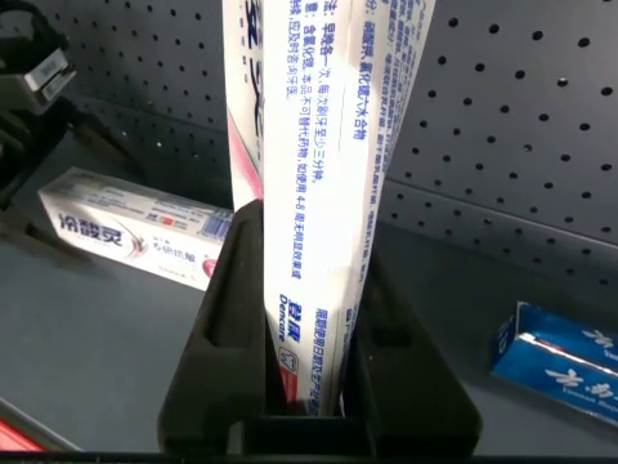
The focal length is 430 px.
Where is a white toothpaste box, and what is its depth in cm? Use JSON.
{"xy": [140, 226], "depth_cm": 35.5}
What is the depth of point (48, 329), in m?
0.343
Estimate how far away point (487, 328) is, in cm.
33.3
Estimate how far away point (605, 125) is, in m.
0.295
